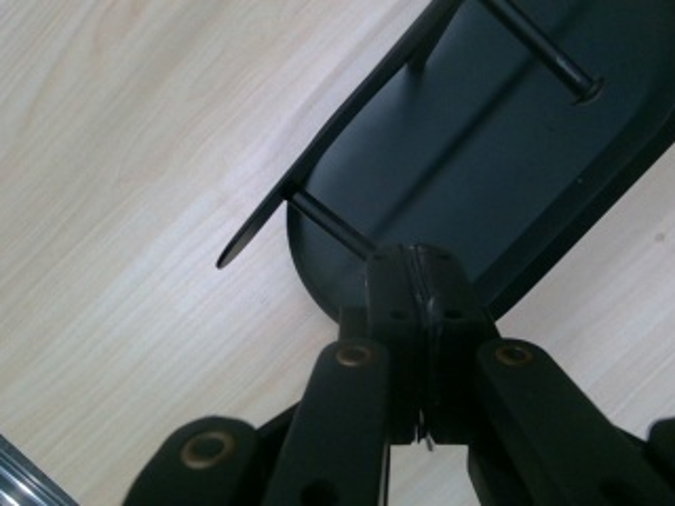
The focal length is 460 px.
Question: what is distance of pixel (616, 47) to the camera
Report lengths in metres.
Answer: around 0.271 metres

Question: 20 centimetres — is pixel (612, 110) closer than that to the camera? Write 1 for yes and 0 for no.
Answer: 0

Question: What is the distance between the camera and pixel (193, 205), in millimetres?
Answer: around 296 millimetres

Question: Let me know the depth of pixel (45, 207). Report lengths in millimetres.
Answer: around 301 millimetres

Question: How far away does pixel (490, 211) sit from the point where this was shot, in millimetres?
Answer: around 287 millimetres

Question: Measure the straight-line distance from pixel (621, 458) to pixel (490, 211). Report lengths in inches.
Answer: around 9.9 inches

